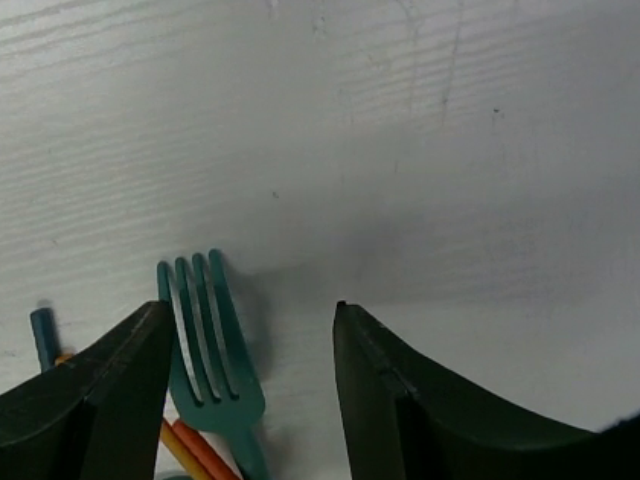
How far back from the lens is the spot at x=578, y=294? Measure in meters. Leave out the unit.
0.161
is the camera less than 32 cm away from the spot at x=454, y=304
Yes.
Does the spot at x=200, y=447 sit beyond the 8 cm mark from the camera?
Yes.
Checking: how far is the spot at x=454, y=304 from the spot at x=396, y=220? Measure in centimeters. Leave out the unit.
2.8
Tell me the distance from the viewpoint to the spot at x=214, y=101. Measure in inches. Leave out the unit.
5.5
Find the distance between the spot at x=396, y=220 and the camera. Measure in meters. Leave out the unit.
0.152
